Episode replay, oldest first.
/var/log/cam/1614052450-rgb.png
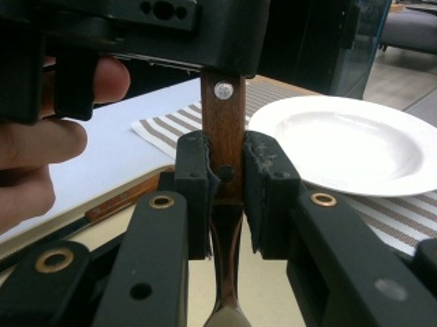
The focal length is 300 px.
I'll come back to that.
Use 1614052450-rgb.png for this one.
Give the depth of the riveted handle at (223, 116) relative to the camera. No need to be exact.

91 mm

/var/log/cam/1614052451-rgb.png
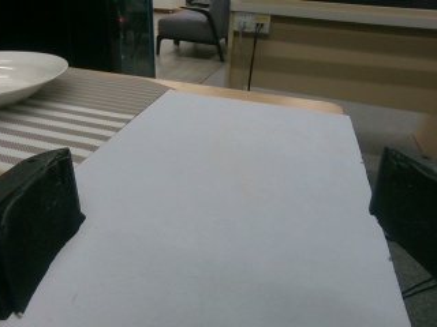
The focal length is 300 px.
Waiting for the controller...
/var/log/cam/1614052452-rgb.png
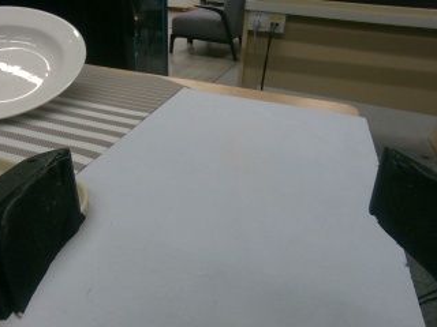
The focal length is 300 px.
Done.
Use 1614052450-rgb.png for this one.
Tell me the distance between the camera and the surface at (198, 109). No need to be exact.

459 mm

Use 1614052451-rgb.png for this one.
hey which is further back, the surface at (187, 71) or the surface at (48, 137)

the surface at (187, 71)

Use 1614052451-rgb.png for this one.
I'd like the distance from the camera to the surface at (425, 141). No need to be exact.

1836 mm

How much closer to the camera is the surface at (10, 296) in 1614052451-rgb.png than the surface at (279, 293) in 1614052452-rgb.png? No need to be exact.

113 mm

